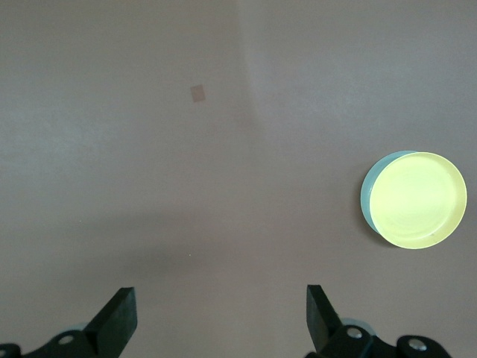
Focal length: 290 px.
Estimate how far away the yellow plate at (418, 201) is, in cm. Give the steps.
True size ≈ 18.4 cm
Edge pixels: (418, 152), (418, 247)
Size in pixels = 247 - 152 = 95 px
Distance = focal length · true size / size in pixels = 290 · 18.4 / 95 = 56.2 cm
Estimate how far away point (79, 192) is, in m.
0.57
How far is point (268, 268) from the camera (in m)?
0.59
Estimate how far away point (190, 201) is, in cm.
57.0
